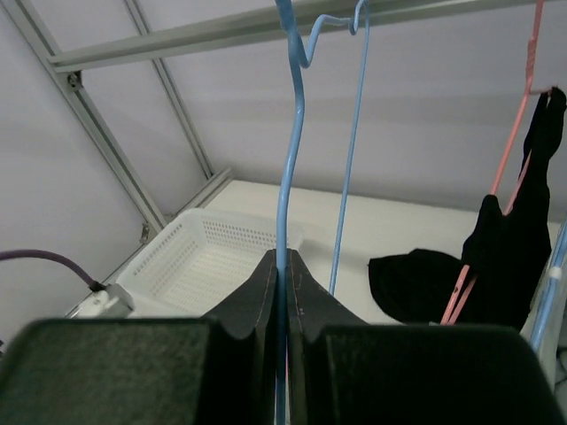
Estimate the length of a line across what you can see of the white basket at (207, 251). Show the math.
Real span ≈ 27.8 cm
Opposite edges: (145, 305), (249, 216)
Span in pixels = √((249 − 145)² + (305 − 216)²) = 137 px
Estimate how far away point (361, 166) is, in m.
0.880
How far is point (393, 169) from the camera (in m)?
0.838
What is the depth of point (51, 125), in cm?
77.4
